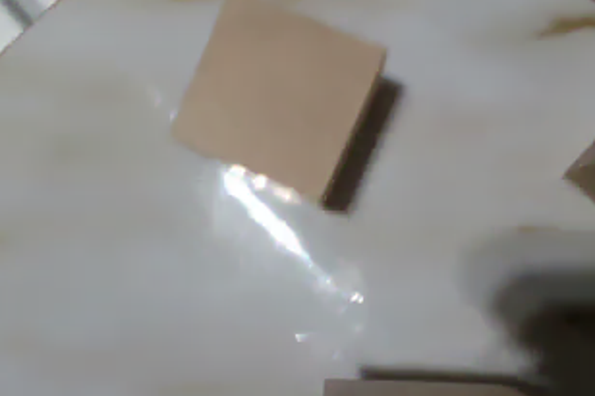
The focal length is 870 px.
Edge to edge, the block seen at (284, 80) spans 4.8 centimetres.
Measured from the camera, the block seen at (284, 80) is 24.6 centimetres away.
